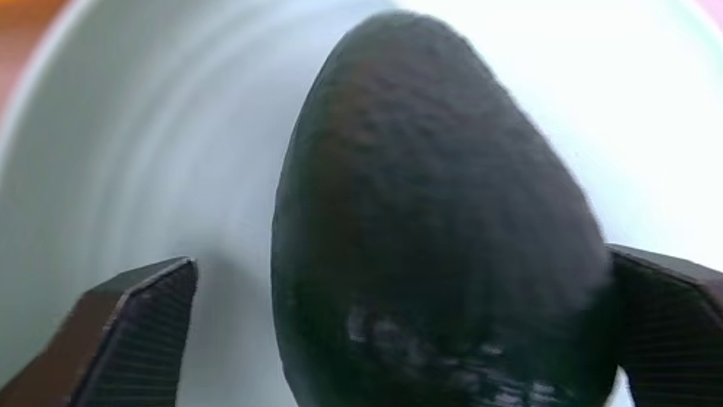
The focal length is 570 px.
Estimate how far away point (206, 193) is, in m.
0.116
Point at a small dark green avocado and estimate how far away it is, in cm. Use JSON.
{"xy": [443, 291], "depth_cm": 7.3}
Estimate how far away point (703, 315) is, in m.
0.073
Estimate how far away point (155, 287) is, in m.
0.081
